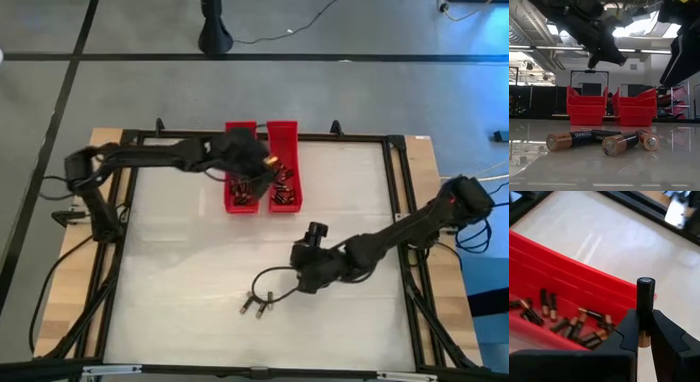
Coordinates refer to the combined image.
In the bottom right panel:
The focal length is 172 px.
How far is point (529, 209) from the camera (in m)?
0.345
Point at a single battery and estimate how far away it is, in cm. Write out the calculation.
Pixel: (645, 305)
Opposite edges: (644, 347), (646, 277)
Size in pixels = √((646 - 644)² + (347 - 277)²) = 70 px
Physical size ≈ 4.1 cm
Depth = focal length · physical size / size in pixels = 172 · 4.1 / 70 = 10.1 cm
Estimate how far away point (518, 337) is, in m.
0.229
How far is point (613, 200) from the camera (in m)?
0.454
